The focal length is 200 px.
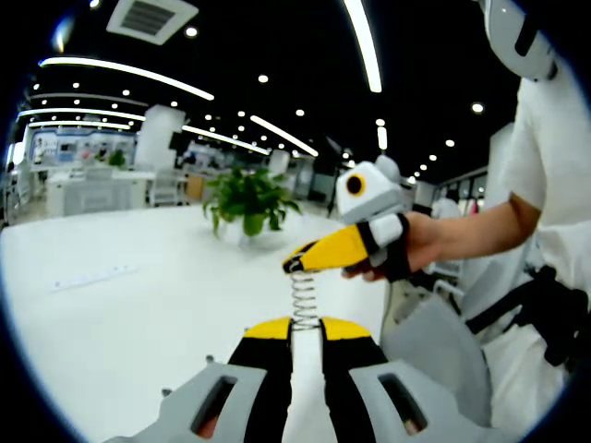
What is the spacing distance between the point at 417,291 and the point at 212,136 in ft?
20.678

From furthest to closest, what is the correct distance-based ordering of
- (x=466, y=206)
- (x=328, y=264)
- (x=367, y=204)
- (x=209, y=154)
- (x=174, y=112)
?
1. (x=209, y=154)
2. (x=174, y=112)
3. (x=466, y=206)
4. (x=367, y=204)
5. (x=328, y=264)

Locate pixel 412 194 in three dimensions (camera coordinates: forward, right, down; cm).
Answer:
(551.2, 352.5, -102.2)

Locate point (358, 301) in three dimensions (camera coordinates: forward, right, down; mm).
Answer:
(513, 161, 213)

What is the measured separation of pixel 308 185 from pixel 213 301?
5.030 meters

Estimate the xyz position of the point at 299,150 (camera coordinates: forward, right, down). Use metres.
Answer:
(5.669, -0.069, -2.294)

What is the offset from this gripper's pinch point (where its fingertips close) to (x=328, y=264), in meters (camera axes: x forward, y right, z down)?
(0.005, 0.013, -0.035)

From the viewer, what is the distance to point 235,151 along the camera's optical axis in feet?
18.192

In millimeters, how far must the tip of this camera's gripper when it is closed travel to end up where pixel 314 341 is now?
271

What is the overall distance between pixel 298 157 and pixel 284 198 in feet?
17.120

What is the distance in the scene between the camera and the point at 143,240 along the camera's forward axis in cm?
51.4

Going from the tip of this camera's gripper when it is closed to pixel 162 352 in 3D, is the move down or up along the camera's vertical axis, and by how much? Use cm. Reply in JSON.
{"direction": "down", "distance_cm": 13.8}

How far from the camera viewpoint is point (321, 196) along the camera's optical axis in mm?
5196

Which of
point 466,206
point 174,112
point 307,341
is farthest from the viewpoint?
point 174,112

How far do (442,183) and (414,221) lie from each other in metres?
6.610

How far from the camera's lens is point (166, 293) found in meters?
0.335

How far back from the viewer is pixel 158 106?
3.367m

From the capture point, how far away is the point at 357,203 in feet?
0.727

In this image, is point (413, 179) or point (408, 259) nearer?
point (408, 259)

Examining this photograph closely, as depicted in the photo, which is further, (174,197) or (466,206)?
(466,206)

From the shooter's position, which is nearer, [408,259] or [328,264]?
[328,264]

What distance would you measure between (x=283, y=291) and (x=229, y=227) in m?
0.348

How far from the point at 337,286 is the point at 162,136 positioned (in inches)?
219.15

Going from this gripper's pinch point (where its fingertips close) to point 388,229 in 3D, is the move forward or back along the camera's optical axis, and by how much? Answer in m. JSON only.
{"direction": "forward", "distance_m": 0.032}

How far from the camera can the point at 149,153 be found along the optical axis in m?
3.574

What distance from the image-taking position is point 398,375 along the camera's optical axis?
1.75 inches

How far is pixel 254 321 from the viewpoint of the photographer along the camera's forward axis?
35.1cm
